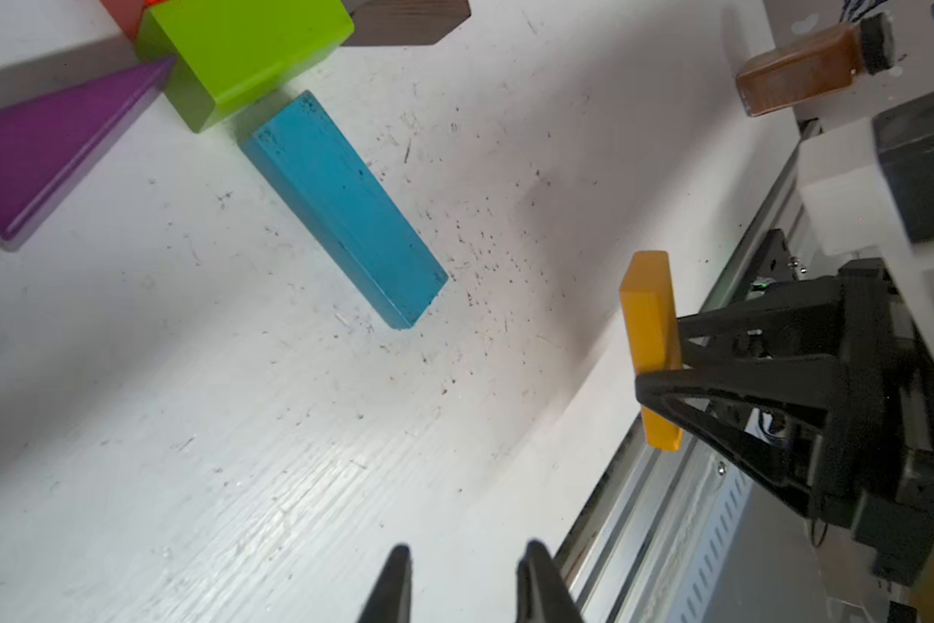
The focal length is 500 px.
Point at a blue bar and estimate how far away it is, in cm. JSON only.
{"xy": [343, 205], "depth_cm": 19.2}
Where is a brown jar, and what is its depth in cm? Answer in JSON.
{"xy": [798, 71], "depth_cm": 43.3}
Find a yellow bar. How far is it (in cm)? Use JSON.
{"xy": [649, 321], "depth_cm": 21.5}
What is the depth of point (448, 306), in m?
0.238
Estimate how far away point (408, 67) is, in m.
0.234
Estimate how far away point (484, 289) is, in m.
0.252
